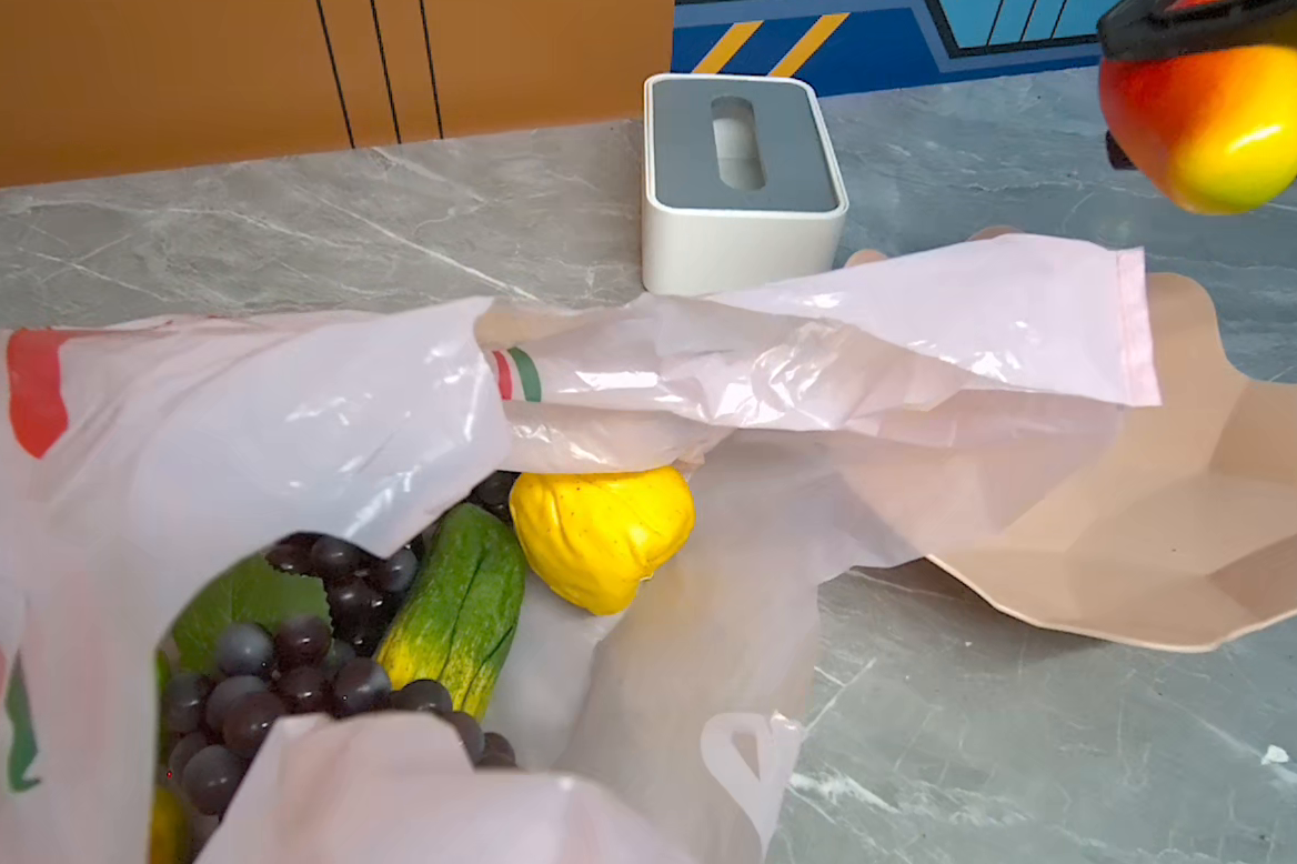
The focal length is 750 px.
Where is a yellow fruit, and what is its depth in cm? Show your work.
Pixel: (599, 529)
Endpoints: (521, 546), (688, 539)
Size in pixels = sqrt((688 - 521)^2 + (546 - 539)^2) = 167 px
True size: about 6.6 cm
Depth = focal length * true size / size in pixels = 750 * 6.6 / 167 = 29.6 cm
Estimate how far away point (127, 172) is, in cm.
57.6
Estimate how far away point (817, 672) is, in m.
0.333
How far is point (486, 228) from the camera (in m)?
0.529
